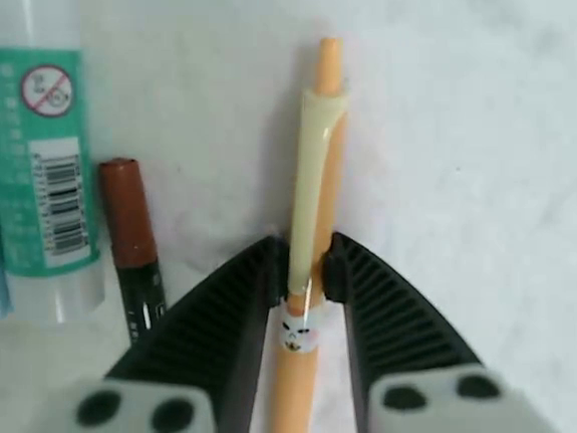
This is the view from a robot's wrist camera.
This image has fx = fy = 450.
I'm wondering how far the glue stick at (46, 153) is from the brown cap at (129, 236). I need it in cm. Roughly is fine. The glue stick at (46, 153) lies at a distance from the brown cap at (129, 236) of about 3 cm.
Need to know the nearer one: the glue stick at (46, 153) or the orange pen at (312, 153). Between the glue stick at (46, 153) and the orange pen at (312, 153), the lens is nearest to the glue stick.
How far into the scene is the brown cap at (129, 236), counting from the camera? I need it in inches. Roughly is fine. Measured from the camera, the brown cap at (129, 236) is 5 in away.
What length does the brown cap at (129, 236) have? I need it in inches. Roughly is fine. The span of the brown cap at (129, 236) along its longest direction is 1 in.
